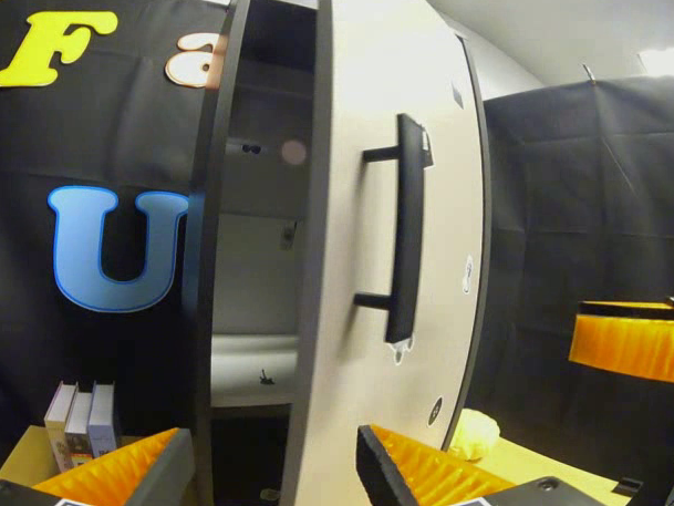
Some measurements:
Query: Checking: how far is the spot at (479, 419) from my camera right now?
(A) 27.8 inches
(B) 96.3 inches
(C) 14.9 inches
(D) 51.7 inches
Result: (A)
Query: Please estimate how far the spot at (81, 115) lies from the spot at (477, 431).
(A) 18.0 inches
(B) 47.7 inches
(C) 29.3 inches
(D) 11.1 inches
Result: (B)
Query: Estimate the distance between the camera and the spot at (522, 204).
(A) 22.8 inches
(B) 88.5 inches
(C) 44.9 inches
Result: (C)
